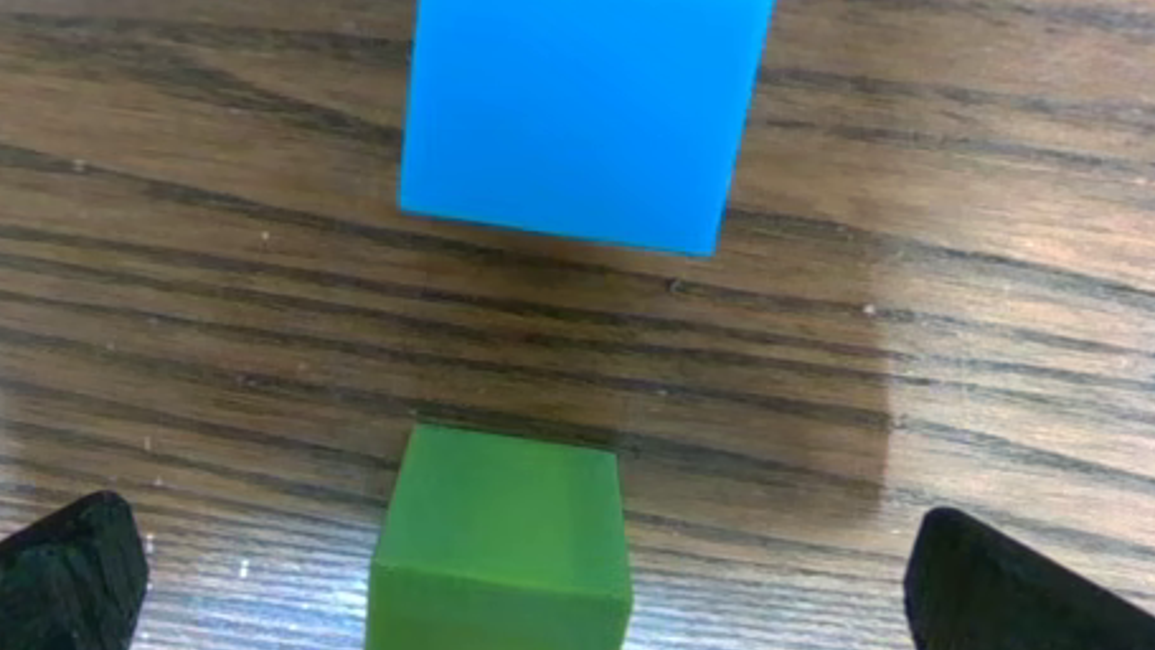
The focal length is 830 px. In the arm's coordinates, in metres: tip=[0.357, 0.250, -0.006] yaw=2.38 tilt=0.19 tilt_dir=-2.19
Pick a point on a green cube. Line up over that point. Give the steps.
Green cube: pixel (501, 572)
Going straight down, the gripper lands at: (522, 545)
Error right in the picture ~ -0.002 m
Error up in the picture ~ 0.009 m (measured in the arm's xy plane; from this camera angle, the point appears below the landing spot)
Picture right, in the arm's axes = (cos(yaw), sin(yaw)) = (cos(2.38), sin(2.38)) = (-0.724, 0.690)
Picture up, in the arm's axes = (-sin(yaw), cos(yaw)) = (-0.690, -0.724)
Move = error right * picture right + error up * picture up = -0.002 * (-0.724, 0.690) + 0.009 * (-0.690, -0.724) = (-0.005, -0.008) m
Target = tip + move = (0.357, 0.250) + (-0.005, -0.008) = (0.352, 0.242) m
Distance to move = sqrt((-0.005)**2 + (-0.008)**2) = 0.009 m
Lined up before moving (within 0.02 m)? 0.009 < 0.02, so yes
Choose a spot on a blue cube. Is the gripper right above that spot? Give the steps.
Blue cube: pixel (595, 54)
Going straight down, the gripper lands at: (522, 545)
Error right in the picture ~ 0.005 m
Error up in the picture ~ 0.057 m
Picture right, in the arm's axes = (cos(yaw), sin(yaw)) = (cos(2.38), sin(2.38)) = (-0.724, 0.690)
Picture up, in the arm's axes = (-sin(yaw), cos(yaw)) = (-0.690, -0.724)
Move = error right * picture right + error up * picture up = 0.005 * (-0.724, 0.690) + 0.057 * (-0.690, -0.724) = (-0.043, -0.038) m
Target = tip + move = (0.357, 0.250) + (-0.043, -0.038) = (0.314, 0.212) m
Distance to move = sqrt((-0.043)**2 + (-0.038)**2) = 0.057 m
Lined up (within 0.02 m)? 0.057 >= 0.02, so no
